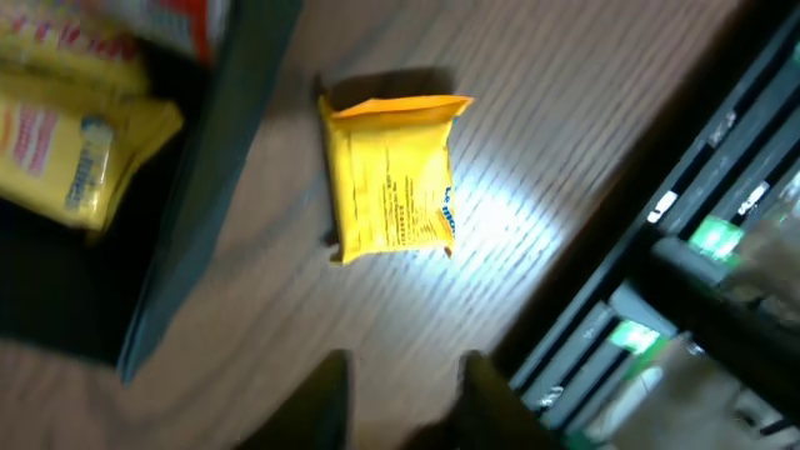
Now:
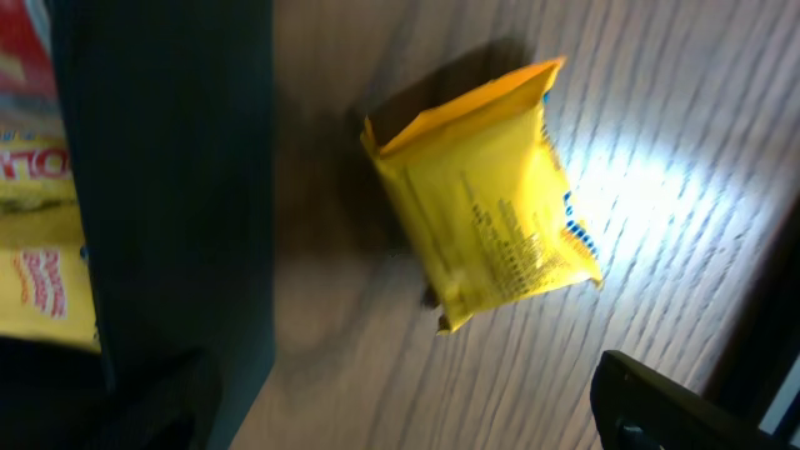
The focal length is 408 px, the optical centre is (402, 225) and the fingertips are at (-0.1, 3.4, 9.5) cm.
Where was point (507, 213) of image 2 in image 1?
[408, 186]
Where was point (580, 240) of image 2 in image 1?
[447, 221]
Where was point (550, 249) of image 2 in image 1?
[428, 219]
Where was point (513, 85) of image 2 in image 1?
[436, 103]
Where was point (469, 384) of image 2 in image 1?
[336, 315]
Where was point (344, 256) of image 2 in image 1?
[271, 188]
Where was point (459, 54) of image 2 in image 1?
[408, 67]
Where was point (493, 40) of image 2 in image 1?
[434, 67]
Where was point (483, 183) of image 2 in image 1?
[398, 161]
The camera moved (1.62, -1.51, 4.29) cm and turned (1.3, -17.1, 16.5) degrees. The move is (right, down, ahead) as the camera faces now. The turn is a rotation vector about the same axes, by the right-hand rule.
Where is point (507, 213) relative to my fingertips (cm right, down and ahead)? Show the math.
Match in image 1: (408, 186)
Lens distortion: small
Corrected for the turn = (408, 186) rotated by (-1.3, 17.1, -16.5) degrees = (521, 176)
Disparity in y = 176 - 213 = -37 px
Pixels from centre = 176 - 225 = -49 px
Depth = (focal length · move down - pixels from centre · move ahead) / disparity = (408 · (-1.51) - (-49) · 4.29) / (-37) = (-616.08 - (-210.21)) / (-37) = -405.87 / (-37) = 11.0 cm
Right of the camera = (x - centre x) · depth / focal length = (507 - 402) · 11.0 / 408 = 2.8 cm
Down from the camera = (y - centre y) · depth / focal length = (213 - 225) · 11.0 / 408 = -0.3 cm
From the fingertips = (right, down, depth) - fingertips = (2.8, -0.3, 11.0) - (-0.1, 3.4, 9.5) = (2.9, -3.7, 1.5) cm
If I closed now, would that point be between the fingertips? no
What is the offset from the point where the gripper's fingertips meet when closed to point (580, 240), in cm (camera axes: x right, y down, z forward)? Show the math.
Match in image 1: (447, 221)
Lens distortion: small
Corrected for the turn = (447, 221) rotated by (-1.3, 17.1, -16.5) degrees = (575, 198)
Disparity in y = 198 - 240 = -42 px
Pixels from centre = 198 - 225 = -27 px
Depth = (focal length · move down - pixels from centre · move ahead) / disparity = (408 · (-1.51) - (-27) · 4.29) / (-42) = (-616.08 - (-115.83)) / (-42) = -500.25 / (-42) = 11.9 cm
Right of the camera = (x - centre x) · depth / focal length = (580 - 402) · 11.9 / 408 = 5.2 cm
Down from the camera = (y - centre y) · depth / focal length = (240 - 225) · 11.9 / 408 = 0.4 cm
From the fingertips = (right, down, depth) - fingertips = (5.2, 0.4, 11.9) - (-0.1, 3.4, 9.5) = (5.3, -3.0, 2.4) cm
If I closed now, would that point be between the fingertips? no
